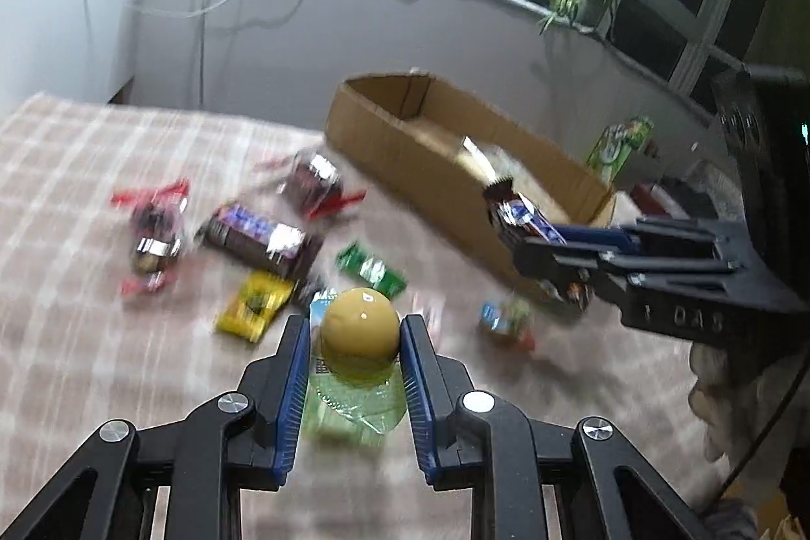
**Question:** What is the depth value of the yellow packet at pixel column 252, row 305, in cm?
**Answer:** The estimated depth of the yellow packet at pixel column 252, row 305 from the camera is 20.6 centimetres.

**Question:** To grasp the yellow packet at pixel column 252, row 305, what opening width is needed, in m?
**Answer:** The breadth of the yellow packet at pixel column 252, row 305 is about 0.026 metres.

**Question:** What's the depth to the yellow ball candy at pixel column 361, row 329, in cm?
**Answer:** The yellow ball candy at pixel column 361, row 329 lies at roughly 10.8 centimetres from the camera.

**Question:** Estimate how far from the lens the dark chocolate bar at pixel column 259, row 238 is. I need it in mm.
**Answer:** The dark chocolate bar at pixel column 259, row 238 has a depth from the camera of 229 millimetres.

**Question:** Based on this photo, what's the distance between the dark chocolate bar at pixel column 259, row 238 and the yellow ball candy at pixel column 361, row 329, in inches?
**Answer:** distance from the dark chocolate bar at pixel column 259, row 238 to the yellow ball candy at pixel column 361, row 329 is roughly 5.3 inches

